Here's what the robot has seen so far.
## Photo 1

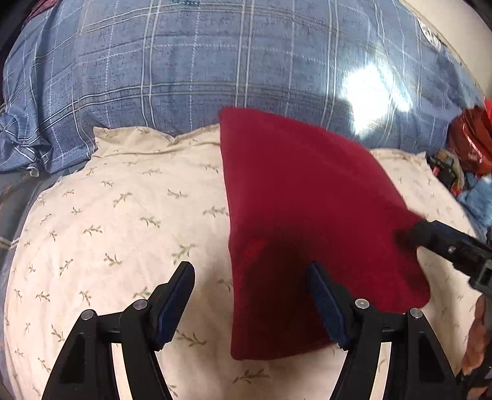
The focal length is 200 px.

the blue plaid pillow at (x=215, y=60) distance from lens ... 25 centimeters
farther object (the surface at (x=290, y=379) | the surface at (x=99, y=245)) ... the surface at (x=99, y=245)
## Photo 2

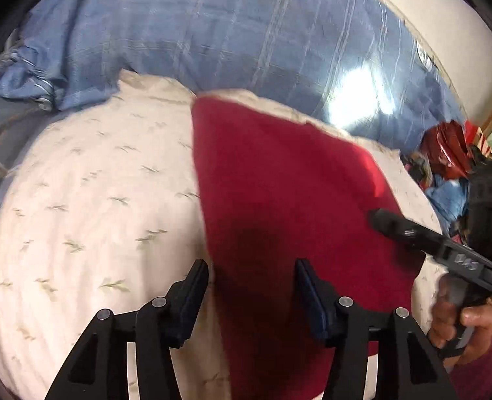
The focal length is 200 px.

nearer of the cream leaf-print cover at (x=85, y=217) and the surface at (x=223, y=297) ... the surface at (x=223, y=297)
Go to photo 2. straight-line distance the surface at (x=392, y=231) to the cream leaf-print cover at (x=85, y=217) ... 25 centimeters
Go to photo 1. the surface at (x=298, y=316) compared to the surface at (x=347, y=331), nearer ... the surface at (x=347, y=331)
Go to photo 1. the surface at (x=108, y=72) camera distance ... 22 centimeters
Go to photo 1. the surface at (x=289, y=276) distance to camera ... 12 centimeters
